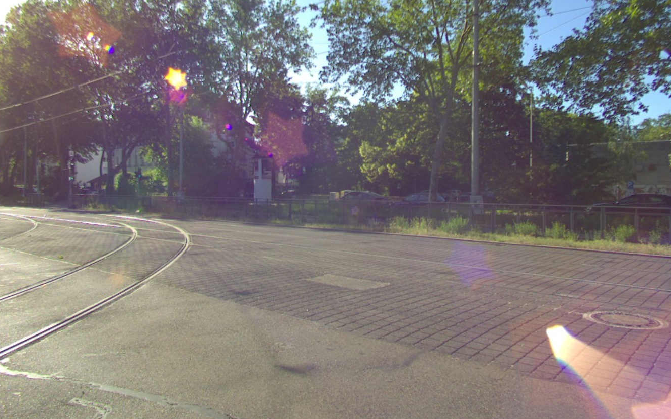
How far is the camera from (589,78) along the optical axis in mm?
25054

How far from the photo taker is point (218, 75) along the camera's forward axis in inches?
1600

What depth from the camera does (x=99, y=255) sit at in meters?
9.87

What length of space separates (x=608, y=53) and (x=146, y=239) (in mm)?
19583

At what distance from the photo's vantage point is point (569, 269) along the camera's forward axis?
861 centimetres

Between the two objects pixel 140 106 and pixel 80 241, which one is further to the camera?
pixel 140 106

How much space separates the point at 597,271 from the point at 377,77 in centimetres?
2325

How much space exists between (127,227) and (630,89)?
20561 mm

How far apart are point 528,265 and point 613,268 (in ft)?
4.32

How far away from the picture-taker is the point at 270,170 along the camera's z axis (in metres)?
38.2

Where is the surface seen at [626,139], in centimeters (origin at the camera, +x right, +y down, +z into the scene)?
(2680, -635, 4739)

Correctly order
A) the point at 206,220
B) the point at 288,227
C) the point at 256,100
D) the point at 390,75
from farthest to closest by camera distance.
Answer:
1. the point at 256,100
2. the point at 390,75
3. the point at 206,220
4. the point at 288,227

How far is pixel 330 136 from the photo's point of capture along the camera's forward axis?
61.1 metres

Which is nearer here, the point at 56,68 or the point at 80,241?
the point at 80,241

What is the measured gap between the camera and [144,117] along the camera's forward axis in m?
38.9

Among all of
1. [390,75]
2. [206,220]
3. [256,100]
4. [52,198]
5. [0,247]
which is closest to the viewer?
[0,247]

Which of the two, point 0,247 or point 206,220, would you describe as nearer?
point 0,247

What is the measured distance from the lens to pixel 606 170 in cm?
2190

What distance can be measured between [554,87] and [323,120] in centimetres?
3487

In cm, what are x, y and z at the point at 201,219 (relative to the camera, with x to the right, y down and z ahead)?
(-579, 42, 2146)

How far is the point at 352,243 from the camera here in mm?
12359

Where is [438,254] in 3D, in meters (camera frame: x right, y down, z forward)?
(2.06, 0.87, 10.26)

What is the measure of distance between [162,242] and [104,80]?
33.0 metres
